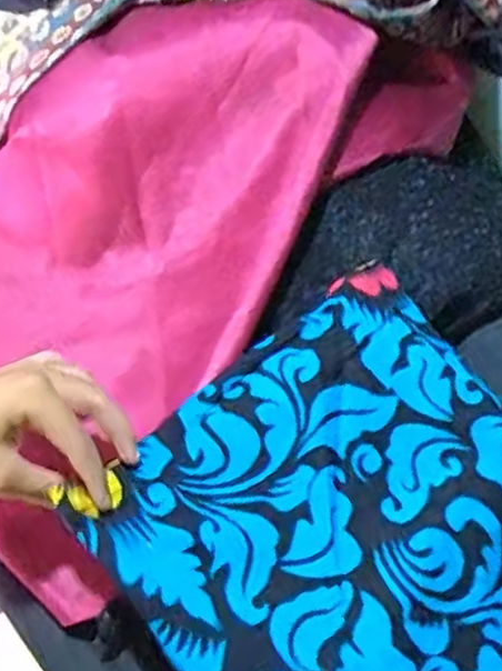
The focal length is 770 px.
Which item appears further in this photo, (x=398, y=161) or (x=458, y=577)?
(x=398, y=161)

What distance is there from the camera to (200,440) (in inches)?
17.41

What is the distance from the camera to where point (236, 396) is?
1.481 ft

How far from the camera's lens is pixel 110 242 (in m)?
0.55

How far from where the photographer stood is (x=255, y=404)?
44.8 cm

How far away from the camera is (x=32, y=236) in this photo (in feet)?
1.79

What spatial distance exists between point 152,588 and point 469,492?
18.2cm

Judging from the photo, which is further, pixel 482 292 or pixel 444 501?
pixel 482 292

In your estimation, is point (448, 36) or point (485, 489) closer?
point (485, 489)

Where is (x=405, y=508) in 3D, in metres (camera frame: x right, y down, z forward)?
(0.084, 0.095, 0.434)

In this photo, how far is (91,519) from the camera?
410 mm

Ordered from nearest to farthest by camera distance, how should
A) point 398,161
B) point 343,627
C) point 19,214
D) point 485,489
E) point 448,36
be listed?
point 343,627 < point 485,489 < point 19,214 < point 398,161 < point 448,36

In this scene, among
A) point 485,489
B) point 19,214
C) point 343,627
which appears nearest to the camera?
point 343,627

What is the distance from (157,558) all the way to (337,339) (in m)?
0.16

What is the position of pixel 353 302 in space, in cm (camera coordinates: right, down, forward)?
(6.3, -2.0, 48.5)

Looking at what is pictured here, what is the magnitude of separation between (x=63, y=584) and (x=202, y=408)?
0.13 m

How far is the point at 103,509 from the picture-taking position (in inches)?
16.61

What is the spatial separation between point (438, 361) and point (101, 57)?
12.81 inches

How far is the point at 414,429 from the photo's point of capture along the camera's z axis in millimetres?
452

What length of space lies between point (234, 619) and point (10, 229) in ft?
1.03

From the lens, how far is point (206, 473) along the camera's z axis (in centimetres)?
43.3

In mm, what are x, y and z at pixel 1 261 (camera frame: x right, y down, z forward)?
(-182, -54, 549)

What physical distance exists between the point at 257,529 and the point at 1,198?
300 mm
